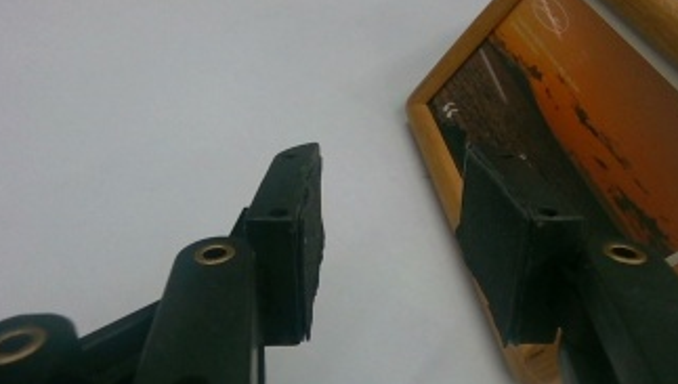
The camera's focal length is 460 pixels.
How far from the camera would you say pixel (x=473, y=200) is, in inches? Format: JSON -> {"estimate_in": 4.1}
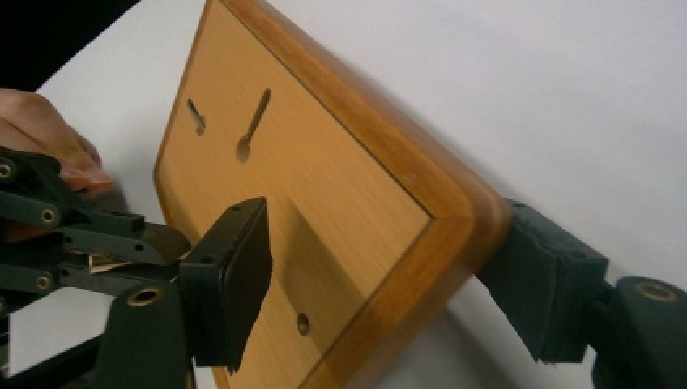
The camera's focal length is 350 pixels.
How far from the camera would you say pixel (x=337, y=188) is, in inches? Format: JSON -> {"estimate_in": 4.2}
